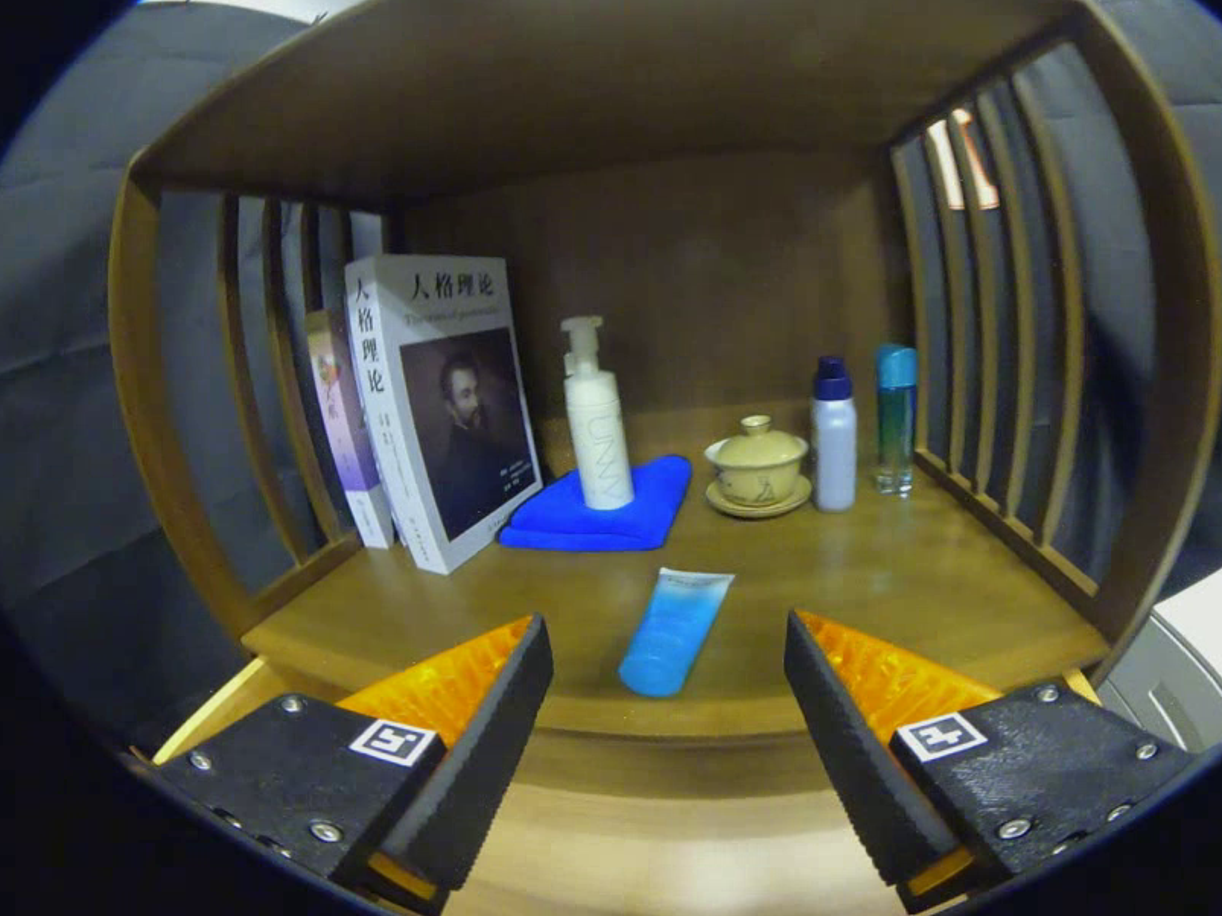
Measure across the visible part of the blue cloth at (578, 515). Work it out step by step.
Real size ≈ 14.9 cm
Edges: (507, 527), (682, 499)
Size in the image = √((682 - 507)² + (527 - 499)²) = 177 px
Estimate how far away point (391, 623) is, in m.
0.269
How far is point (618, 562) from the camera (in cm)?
34.4
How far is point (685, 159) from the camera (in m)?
0.431
